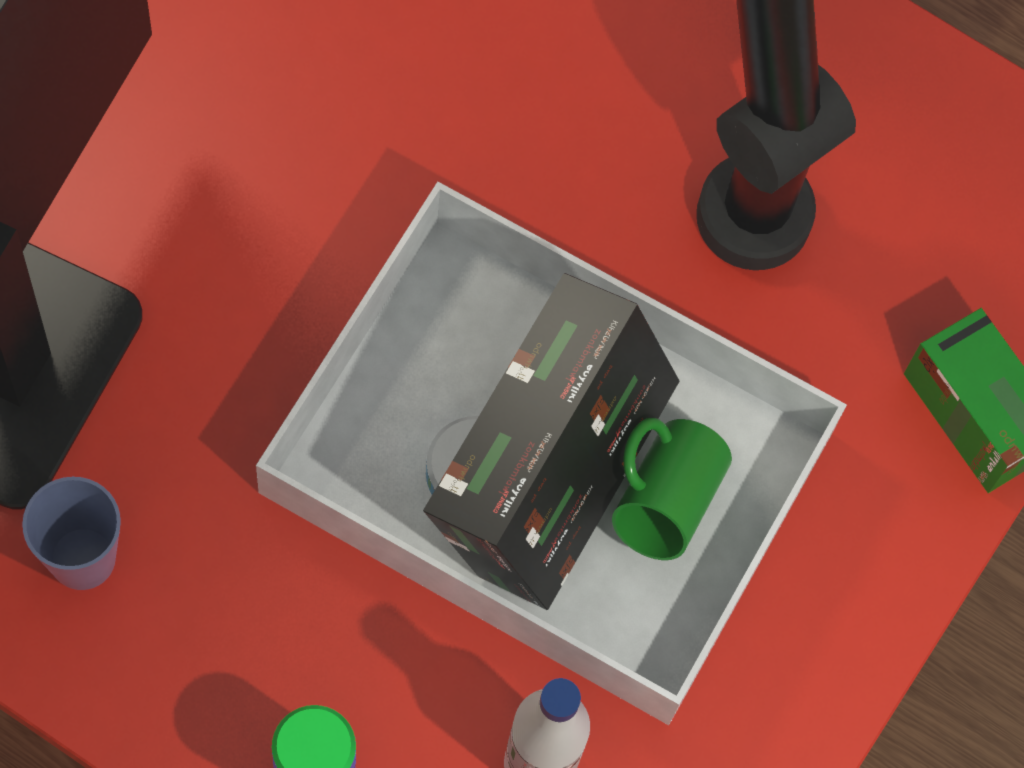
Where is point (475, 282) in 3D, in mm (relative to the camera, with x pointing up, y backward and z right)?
(89, -2425, -32)

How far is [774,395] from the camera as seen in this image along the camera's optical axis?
93.66 inches

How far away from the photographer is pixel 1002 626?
3184 millimetres

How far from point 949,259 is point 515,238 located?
0.397m

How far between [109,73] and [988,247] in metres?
0.797

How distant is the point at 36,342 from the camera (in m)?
2.313

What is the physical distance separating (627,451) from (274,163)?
438 mm

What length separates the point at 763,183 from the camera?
89.82 inches

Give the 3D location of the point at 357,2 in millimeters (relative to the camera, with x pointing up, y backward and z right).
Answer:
(349, -2516, -141)

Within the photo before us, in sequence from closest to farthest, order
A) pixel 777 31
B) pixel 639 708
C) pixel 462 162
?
pixel 777 31, pixel 639 708, pixel 462 162

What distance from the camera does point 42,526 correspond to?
227.1 centimetres

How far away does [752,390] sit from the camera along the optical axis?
2395 millimetres

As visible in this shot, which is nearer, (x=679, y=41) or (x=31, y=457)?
(x=31, y=457)

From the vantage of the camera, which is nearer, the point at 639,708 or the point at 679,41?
the point at 639,708

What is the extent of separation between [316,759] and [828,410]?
53.8cm

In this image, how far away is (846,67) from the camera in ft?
8.275

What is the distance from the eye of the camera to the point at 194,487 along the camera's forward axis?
92.46 inches
